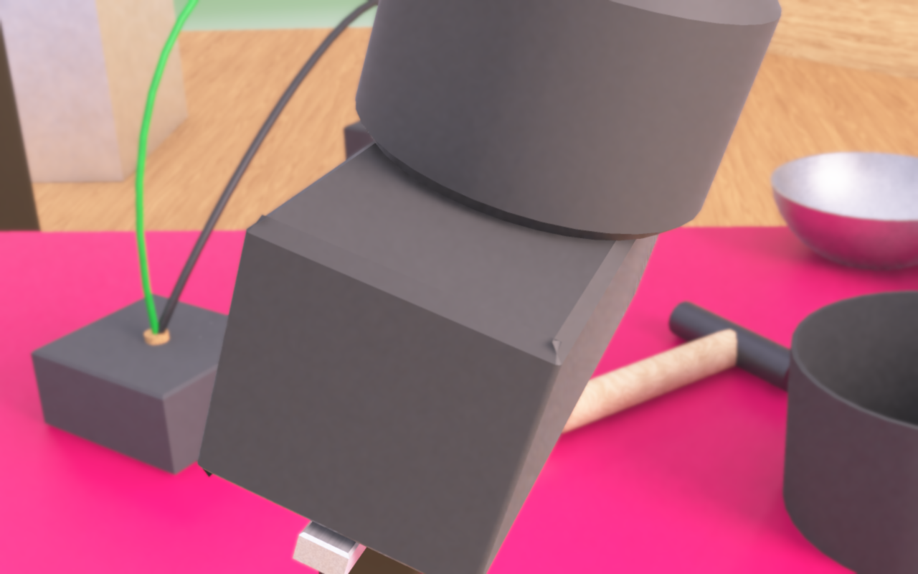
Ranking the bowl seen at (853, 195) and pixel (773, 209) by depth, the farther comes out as pixel (773, 209).
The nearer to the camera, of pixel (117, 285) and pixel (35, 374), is pixel (35, 374).
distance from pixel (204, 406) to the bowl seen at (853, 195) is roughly 0.617 meters
